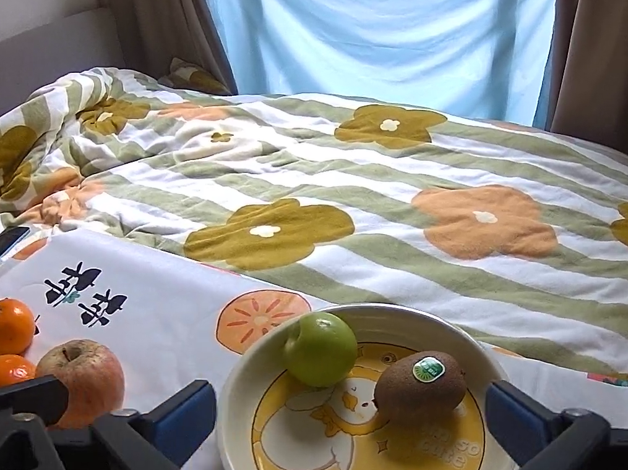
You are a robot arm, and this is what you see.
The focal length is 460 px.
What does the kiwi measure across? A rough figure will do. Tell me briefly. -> Around 0.06 meters, I'd say.
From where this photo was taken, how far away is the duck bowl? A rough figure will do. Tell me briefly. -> About 0.31 meters.
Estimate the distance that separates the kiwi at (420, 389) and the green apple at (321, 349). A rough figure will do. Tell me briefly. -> roughly 0.07 meters
